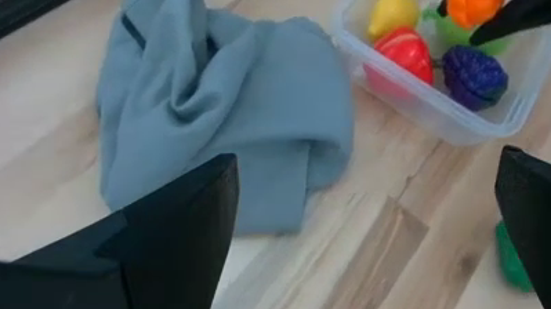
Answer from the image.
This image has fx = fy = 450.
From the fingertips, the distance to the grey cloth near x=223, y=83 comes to 20.0 cm.
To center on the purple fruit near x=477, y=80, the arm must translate right.
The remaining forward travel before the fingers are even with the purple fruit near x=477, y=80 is 25.3 cm.
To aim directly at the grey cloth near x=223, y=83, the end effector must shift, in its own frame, down.
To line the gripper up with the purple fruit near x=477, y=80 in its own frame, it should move 11.5 cm to the right and 6.1 cm down.
